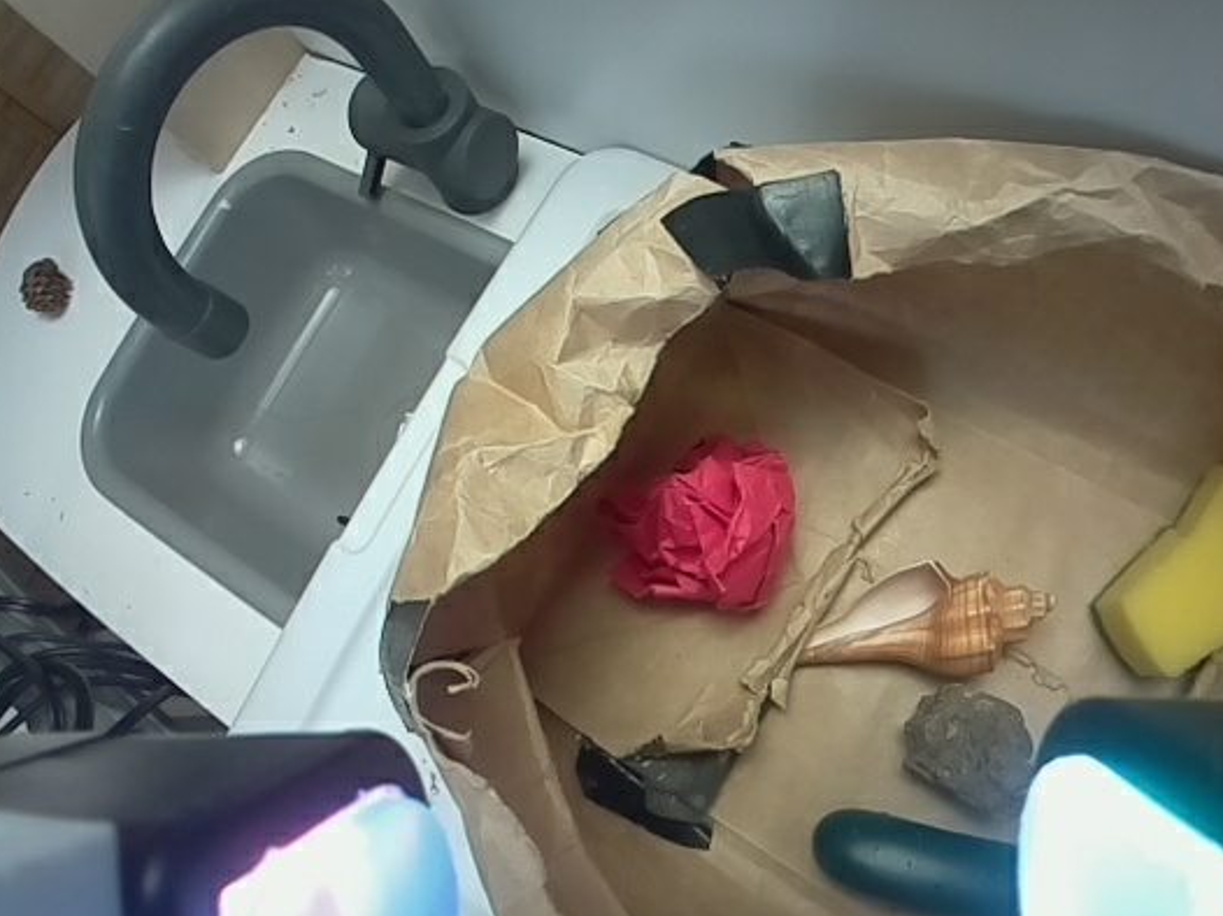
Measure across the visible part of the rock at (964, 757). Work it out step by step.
Actual span ≈ 3.0 cm
Edges: (951, 798), (986, 692)
Span in the image = √((986 − 951)² + (798 − 692)²) = 112 px
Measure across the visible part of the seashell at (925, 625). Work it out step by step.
Actual span ≈ 3.1 cm
Edges: (922, 671), (931, 564)
Span in the image = √((931 − 922)² + (671 − 564)²) = 107 px
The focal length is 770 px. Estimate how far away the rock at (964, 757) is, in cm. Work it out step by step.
Distance from the camera = focal length × actual span ÷ span in the image = 770 × 3.0 ÷ 112 = 20.6 cm
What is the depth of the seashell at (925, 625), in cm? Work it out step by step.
Distance from the camera = focal length × actual span ÷ span in the image = 770 × 3.1 ÷ 107 = 22.3 cm
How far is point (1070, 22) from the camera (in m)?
0.157
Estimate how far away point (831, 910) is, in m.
0.225
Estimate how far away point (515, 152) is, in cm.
32.0
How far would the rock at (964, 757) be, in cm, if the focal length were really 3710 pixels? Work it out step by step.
Distance from the camera = focal length × actual span ÷ span in the image = 3710 × 3.0 ÷ 112 = 99.4 cm
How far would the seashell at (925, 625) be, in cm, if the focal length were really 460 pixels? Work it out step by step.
Distance from the camera = focal length × actual span ÷ span in the image = 460 × 3.1 ÷ 107 = 13.3 cm
